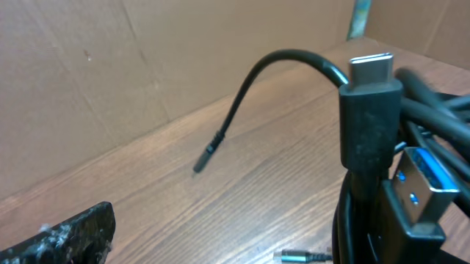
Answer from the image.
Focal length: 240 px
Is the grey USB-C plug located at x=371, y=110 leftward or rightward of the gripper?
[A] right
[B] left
[A] right
